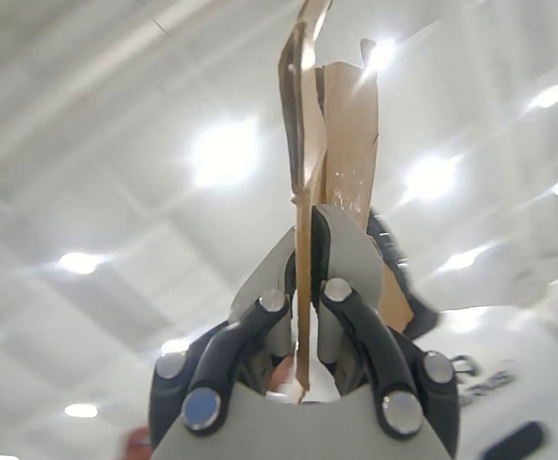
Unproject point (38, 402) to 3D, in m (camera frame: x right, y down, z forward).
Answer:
(-4.008, 2.872, 4.520)

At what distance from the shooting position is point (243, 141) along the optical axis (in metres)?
3.995

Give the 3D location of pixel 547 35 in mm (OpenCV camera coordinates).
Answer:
(3449, -2516, 3055)

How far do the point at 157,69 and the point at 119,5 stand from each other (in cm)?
83.4

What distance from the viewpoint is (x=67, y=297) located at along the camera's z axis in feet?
14.658

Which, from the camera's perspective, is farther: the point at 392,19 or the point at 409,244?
the point at 409,244

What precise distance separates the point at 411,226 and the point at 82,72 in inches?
202.36

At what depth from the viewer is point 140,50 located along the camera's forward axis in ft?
12.662

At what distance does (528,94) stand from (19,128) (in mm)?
6966

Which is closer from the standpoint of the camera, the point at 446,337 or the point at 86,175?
the point at 446,337

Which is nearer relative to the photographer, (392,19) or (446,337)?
(446,337)

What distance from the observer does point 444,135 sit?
3629 mm

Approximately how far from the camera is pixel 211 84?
3885 mm

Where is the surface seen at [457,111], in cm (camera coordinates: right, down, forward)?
(244.8, -160.7, 351.2)

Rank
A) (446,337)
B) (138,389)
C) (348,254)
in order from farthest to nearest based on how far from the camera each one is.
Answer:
(138,389) > (446,337) > (348,254)

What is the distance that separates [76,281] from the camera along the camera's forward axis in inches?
176.24

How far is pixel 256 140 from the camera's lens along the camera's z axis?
3.969 m

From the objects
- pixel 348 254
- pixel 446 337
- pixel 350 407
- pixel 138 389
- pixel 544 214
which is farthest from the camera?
pixel 138 389

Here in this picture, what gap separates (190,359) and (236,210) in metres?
4.187

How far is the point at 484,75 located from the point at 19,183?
6822 mm

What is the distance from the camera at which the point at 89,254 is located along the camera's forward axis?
449.0 cm

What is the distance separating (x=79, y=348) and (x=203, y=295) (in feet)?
7.209

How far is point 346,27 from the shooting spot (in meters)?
3.375
